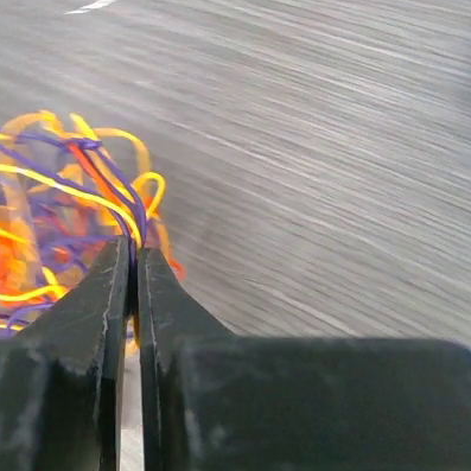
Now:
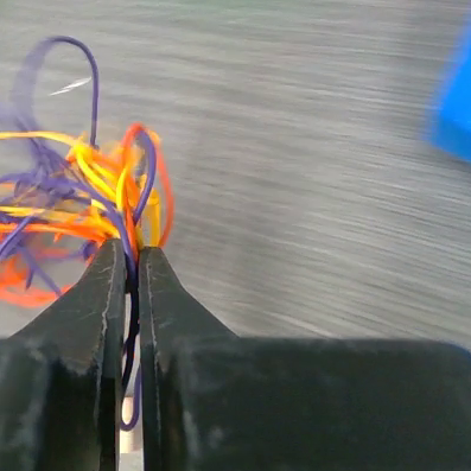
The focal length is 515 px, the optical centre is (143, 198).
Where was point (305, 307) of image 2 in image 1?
[329, 299]
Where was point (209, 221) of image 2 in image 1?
[230, 185]
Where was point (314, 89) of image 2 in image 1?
[376, 47]
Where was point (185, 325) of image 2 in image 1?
on the gripper
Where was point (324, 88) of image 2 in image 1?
[388, 47]
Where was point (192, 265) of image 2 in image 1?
[205, 232]
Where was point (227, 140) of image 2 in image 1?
[263, 94]
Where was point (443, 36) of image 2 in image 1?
out of view
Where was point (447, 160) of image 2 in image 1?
out of view
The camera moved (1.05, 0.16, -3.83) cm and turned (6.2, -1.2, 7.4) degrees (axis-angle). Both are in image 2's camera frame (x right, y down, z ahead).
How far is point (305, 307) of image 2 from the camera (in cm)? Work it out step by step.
Match in image 1: (329, 299)
Lens distortion: small
Without the rotation = (329, 299) rotated by (-6.2, 1.2, -7.4) degrees = (362, 333)
Disparity in x = 362 − 305 = 57 px
Pixels from centre = 362 − 143 = 219 px
Depth = (focal length × move right − pixels from centre × move ahead) / disparity = (515 × 1.05 − 219 × (-3.83)) / 57 = (540.75 − (-838.77)) / 57 = 1379.52 / 57 = 24.2 cm
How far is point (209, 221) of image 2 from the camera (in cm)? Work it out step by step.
Match in image 1: (230, 185)
Lens distortion: small
Without the rotation = (230, 185) rotated by (-6.2, 1.2, -7.4) degrees = (242, 229)
Disparity in x = 242 − 209 = 33 px
Pixels from centre = 242 − 143 = 99 px
Depth = (focal length × move right − pixels from centre × move ahead) / disparity = (515 × 1.05 − 99 × (-3.83)) / 33 = (540.75 − (-379.17)) / 33 = 919.92 / 33 = 27.9 cm
